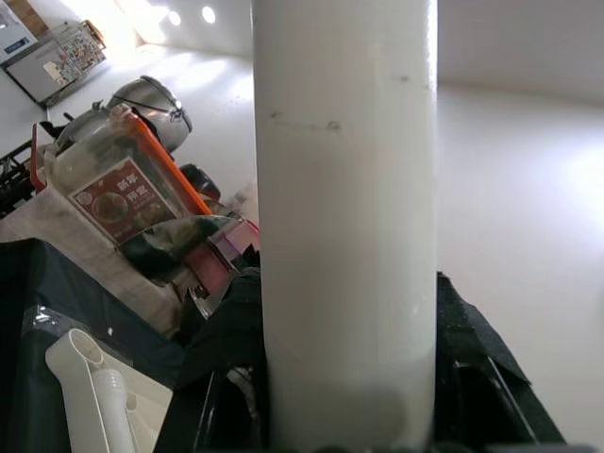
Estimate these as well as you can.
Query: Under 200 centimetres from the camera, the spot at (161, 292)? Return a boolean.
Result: true
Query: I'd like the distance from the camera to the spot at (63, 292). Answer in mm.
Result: about 584 millimetres
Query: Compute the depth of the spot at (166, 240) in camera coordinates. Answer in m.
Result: about 1.121 metres
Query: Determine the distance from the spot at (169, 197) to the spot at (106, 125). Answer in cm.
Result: about 25.0 centimetres
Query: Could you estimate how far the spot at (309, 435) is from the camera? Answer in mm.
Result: about 60 millimetres
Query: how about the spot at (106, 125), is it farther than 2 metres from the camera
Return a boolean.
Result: false
